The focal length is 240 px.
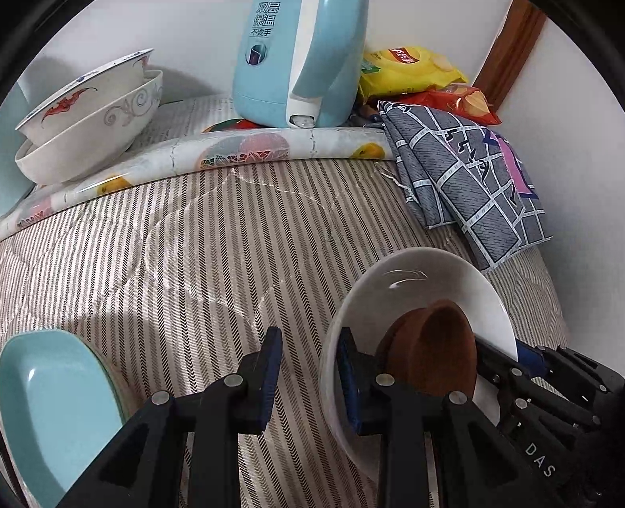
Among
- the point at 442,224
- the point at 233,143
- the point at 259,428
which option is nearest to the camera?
the point at 259,428

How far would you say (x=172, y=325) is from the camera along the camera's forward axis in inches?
5.12

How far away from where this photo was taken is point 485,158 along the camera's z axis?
22.9 cm

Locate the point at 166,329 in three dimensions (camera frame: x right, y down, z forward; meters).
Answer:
(-0.091, 0.046, 0.128)

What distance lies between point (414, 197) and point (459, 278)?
11.6 cm

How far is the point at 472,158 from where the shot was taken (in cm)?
22.1

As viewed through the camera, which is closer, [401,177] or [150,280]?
[150,280]

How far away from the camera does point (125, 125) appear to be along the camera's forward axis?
0.485 ft

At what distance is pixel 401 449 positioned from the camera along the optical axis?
4.4 centimetres

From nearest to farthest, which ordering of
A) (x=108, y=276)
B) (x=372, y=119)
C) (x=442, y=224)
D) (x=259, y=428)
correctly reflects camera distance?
(x=259, y=428), (x=108, y=276), (x=442, y=224), (x=372, y=119)

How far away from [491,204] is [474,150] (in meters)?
0.107

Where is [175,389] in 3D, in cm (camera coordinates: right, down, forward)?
(-8.1, 7.8, 11.1)

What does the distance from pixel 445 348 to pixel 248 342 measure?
114 mm

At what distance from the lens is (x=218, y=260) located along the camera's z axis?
158 millimetres

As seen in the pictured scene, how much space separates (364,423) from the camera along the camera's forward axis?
0.196 ft

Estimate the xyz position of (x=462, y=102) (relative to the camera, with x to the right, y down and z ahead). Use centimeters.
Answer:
(20.2, -21.0, 23.7)

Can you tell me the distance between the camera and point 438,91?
0.254 meters

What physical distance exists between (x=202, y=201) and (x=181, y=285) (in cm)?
7.3

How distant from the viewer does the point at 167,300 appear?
13.7 centimetres

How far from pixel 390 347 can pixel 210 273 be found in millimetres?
119

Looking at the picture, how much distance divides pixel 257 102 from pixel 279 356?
0.234 m

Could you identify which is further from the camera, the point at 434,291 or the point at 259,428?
the point at 434,291

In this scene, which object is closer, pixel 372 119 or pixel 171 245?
pixel 171 245
